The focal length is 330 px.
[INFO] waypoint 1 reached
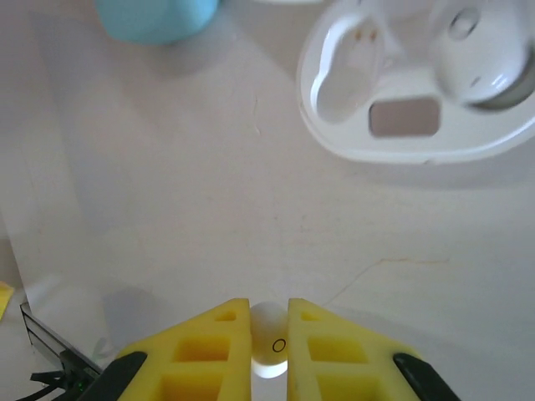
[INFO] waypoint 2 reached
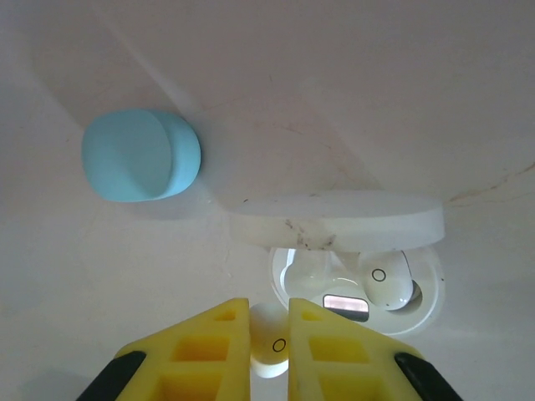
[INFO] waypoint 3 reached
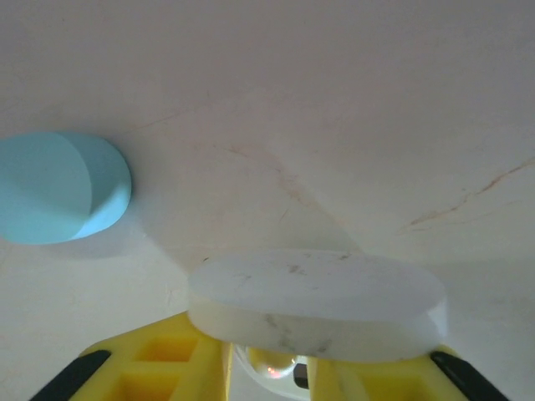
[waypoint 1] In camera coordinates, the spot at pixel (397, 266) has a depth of 101 millimeters.
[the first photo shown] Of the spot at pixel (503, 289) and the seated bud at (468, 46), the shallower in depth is the seated bud at (468, 46).
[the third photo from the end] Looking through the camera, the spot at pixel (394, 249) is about 101 millimeters away.
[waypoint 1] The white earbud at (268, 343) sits 87 millimeters from the camera.
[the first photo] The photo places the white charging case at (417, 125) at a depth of 72 millimeters.
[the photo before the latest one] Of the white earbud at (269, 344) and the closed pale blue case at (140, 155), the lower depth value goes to the white earbud.
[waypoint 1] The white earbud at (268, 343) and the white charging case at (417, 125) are 65 millimeters apart.
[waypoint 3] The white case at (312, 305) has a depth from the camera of 61 millimeters.
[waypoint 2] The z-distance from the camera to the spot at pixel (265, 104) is 135 millimeters.
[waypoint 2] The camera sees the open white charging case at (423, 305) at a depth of 100 millimeters.
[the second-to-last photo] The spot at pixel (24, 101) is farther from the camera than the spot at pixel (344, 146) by 96 millimeters.
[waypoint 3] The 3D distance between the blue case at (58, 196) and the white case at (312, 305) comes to 97 millimeters.
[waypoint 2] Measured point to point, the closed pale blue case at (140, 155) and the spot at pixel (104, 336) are 141 millimeters apart.
